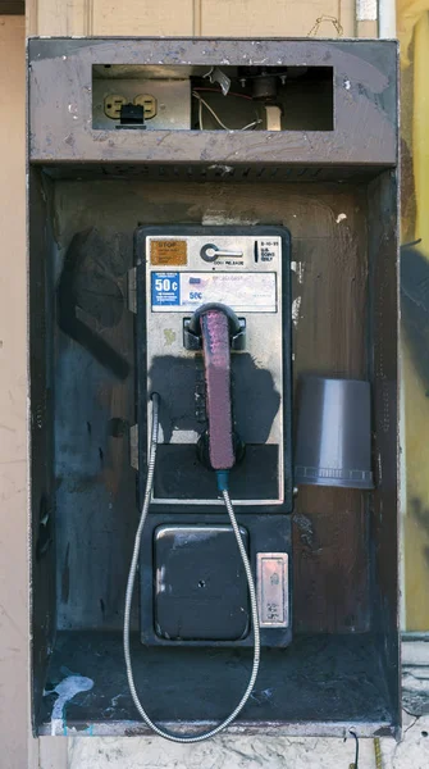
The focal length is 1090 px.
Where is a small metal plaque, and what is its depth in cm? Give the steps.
Position in the image: (273, 590)
Opposite edges: (272, 553), (273, 627)
Span in pixels = √((273 − 272)² + (627 − 553)²) = 74 px
Physical span ≈ 9.5 cm
Distance = focal length × physical span ÷ span in pixels = 1090 × 9.5 ÷ 74 = 139.9 cm
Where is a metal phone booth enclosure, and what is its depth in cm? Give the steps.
Position in the image: (213, 362)
Opposite edges: (202, 39), (213, 726)
Span in pixels = √((213 − 202)² + (726 − 39)²) = 687 px
Physical span ≈ 87.6 cm
Distance = focal length × physical span ÷ span in pixels = 1090 × 87.6 ÷ 687 = 139.0 cm
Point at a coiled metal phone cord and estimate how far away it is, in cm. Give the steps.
Position in the image: (132, 585)
Opposite edges: (155, 392), (201, 741)
Span in pixels = √((201 − 155)² + (741 − 392)²) = 352 px
Physical span ≈ 42.0 cm
Distance = focal length × physical span ÷ span in pixels = 1090 × 42.0 ÷ 352 = 130.1 cm
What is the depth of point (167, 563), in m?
1.379
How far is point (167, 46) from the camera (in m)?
1.256
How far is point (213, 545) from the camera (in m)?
1.380
